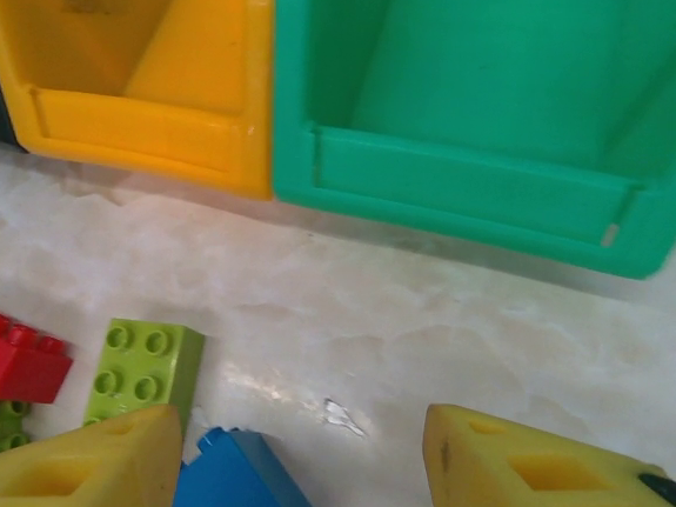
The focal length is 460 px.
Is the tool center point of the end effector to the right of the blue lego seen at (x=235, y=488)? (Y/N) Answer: Y
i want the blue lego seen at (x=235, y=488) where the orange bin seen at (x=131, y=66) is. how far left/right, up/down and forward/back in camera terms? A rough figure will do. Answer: 68 mm left, 163 mm up, 104 mm forward
